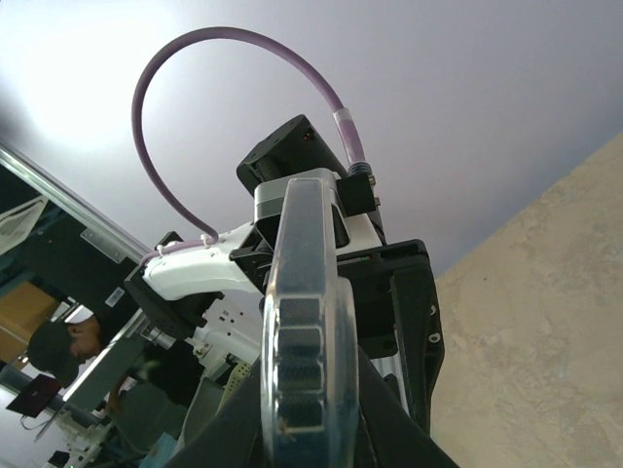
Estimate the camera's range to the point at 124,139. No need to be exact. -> 76 centimeters
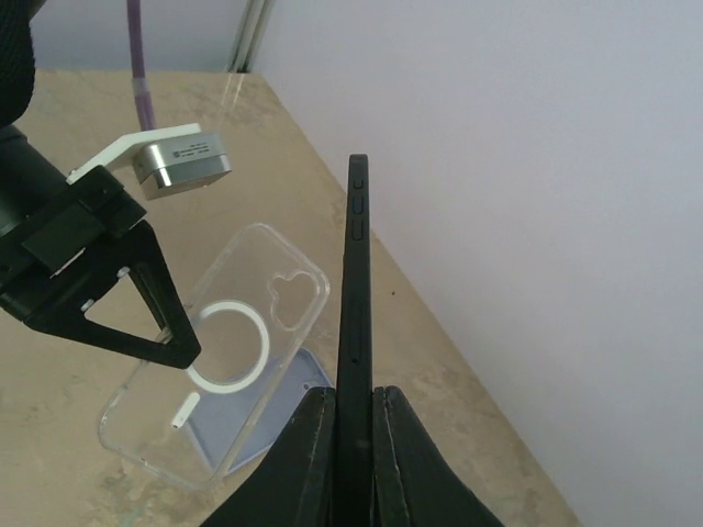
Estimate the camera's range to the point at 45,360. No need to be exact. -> 37 centimeters
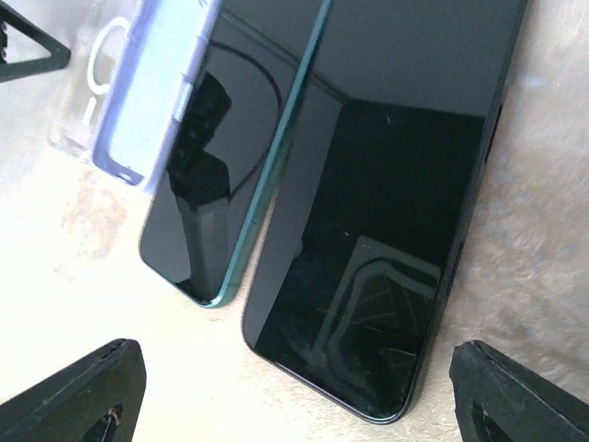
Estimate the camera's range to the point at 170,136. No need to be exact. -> 20 centimeters
